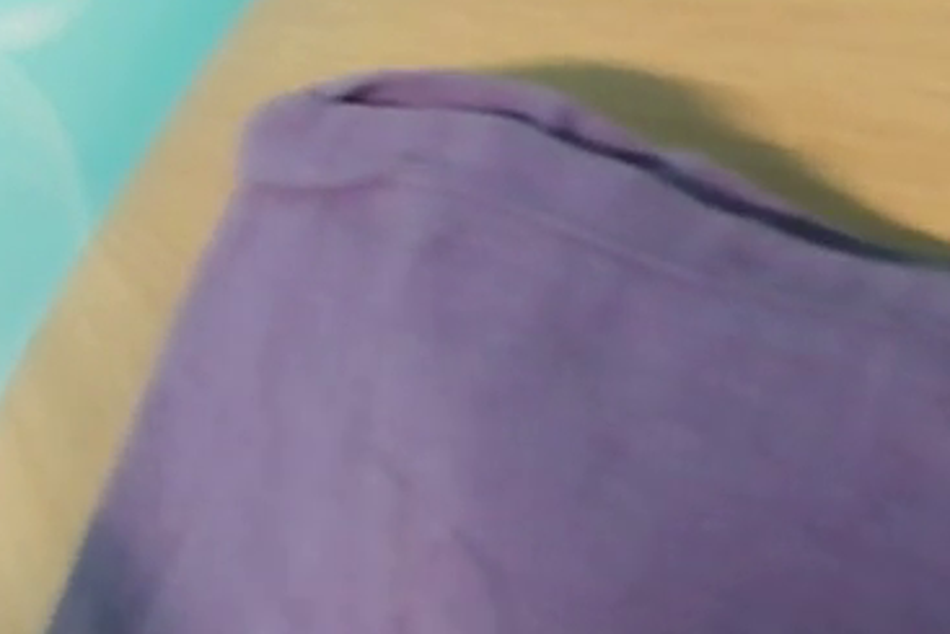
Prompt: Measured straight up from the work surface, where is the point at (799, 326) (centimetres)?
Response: 1.6 cm

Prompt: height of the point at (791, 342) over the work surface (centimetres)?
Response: 1.5 cm

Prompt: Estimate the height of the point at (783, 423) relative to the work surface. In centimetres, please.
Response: 1.5 cm

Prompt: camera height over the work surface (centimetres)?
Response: 14.8 cm

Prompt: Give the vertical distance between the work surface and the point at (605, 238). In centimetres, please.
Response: 2.3 cm

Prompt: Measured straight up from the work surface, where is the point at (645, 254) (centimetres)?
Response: 2.1 cm

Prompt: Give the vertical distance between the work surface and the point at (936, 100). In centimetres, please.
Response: 0.0 cm

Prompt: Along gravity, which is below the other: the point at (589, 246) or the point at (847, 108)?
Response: The point at (847, 108)

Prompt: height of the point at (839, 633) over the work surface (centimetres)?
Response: 1.5 cm

